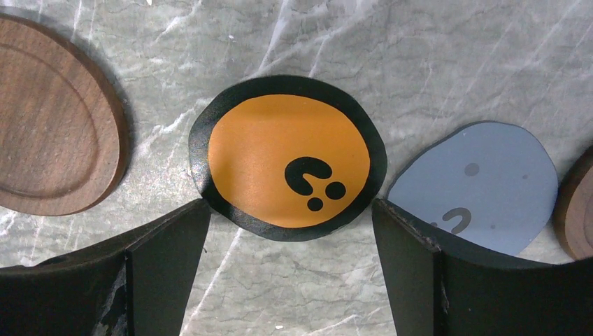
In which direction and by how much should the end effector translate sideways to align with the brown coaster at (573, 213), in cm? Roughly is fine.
14 cm right.

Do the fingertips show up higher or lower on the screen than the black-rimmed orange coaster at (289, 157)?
Lower.

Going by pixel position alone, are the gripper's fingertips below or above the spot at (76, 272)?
Above.

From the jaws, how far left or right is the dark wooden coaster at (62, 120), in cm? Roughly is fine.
10 cm left.

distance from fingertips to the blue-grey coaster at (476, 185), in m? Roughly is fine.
0.09 m.

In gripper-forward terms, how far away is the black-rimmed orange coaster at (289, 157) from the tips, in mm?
12 mm.

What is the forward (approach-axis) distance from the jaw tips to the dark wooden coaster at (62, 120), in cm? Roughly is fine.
2 cm.

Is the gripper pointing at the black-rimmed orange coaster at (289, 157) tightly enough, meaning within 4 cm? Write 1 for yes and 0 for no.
1

